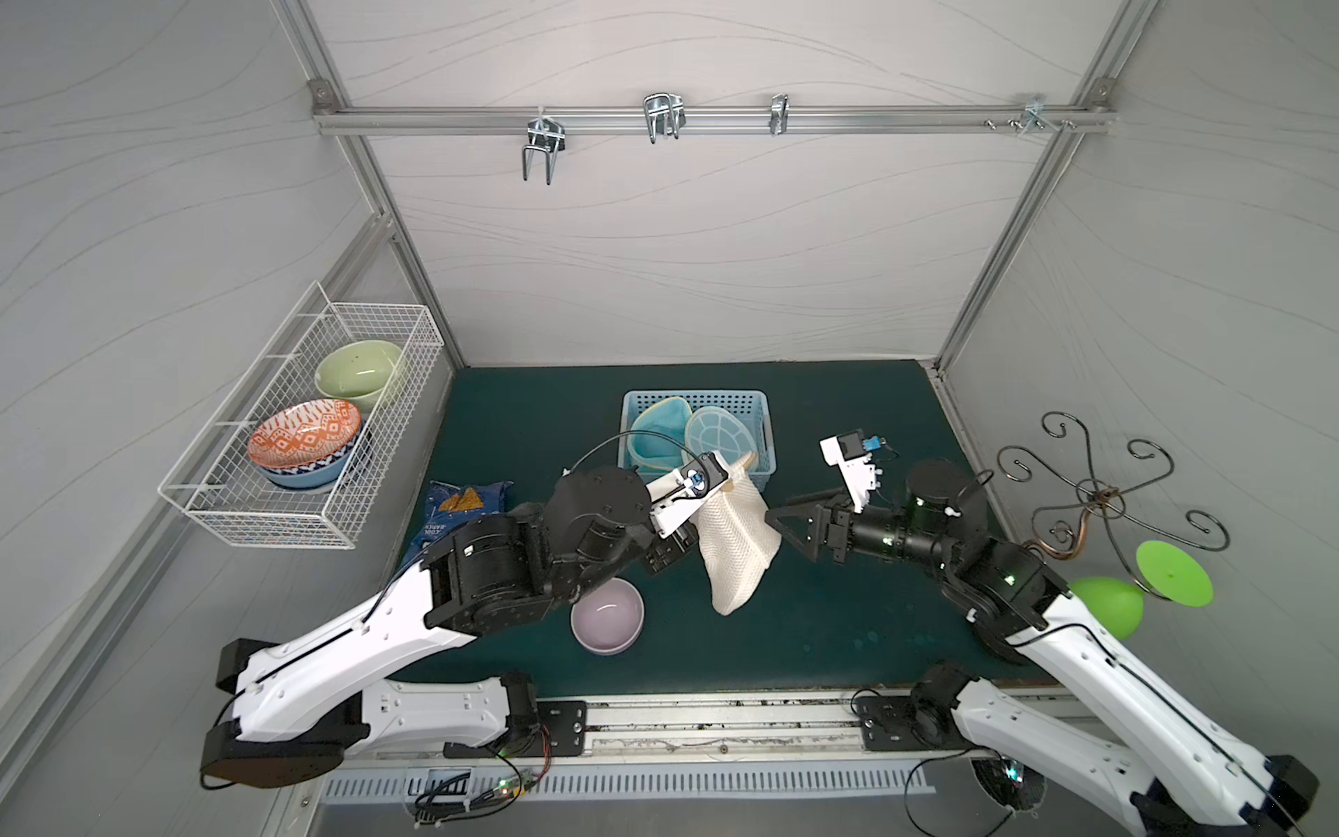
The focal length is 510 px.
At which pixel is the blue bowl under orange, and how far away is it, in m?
(329, 470), 0.586 m
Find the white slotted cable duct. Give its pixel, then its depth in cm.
(715, 782), 71.4 cm
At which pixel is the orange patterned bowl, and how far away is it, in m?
(330, 424), 0.659 m
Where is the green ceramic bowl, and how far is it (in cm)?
(360, 372), 75.2 cm
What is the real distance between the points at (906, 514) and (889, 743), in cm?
44.5
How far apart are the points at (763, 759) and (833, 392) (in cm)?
76.1
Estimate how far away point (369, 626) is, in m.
0.39
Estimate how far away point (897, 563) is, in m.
0.56
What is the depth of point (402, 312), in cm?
77.6
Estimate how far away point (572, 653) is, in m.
0.78
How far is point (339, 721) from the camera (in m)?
0.46
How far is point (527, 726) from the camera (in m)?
0.67
